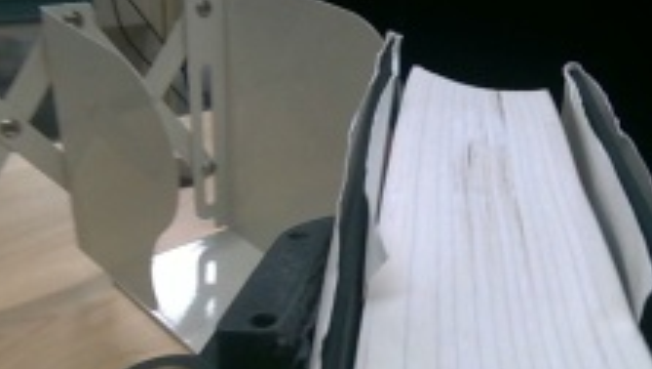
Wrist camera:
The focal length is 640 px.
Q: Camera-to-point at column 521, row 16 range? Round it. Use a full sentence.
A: The camera sees the point at column 521, row 16 at a depth of 46 inches.
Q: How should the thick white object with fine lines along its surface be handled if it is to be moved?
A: It should be held firmly and evenly from both sides so that its layers do not shift or bend.
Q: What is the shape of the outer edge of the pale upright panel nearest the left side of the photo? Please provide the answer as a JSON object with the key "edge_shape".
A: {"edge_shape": "curved"}
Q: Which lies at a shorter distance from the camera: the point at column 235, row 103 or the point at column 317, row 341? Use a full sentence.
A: Of the point at column 235, row 103 and the point at column 317, row 341, the camera is closer to the point at column 317, row 341.
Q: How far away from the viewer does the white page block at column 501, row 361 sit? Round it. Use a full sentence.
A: As far as I can tell, the white page block at column 501, row 361 is 3 inches from the camera.
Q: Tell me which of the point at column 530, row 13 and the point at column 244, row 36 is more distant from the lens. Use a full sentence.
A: From the camera's viewpoint, the farther of the point at column 530, row 13 and the point at column 244, row 36 is the point at column 530, row 13.
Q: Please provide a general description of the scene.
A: A thick white block with fine lines along it stands between two dark and pale side pieces on the right, with a black part containing holes beside it. To the left, a pale holder with upright panels and crossed bars rests on a light wooden surface. The background at the upper right is very dark.
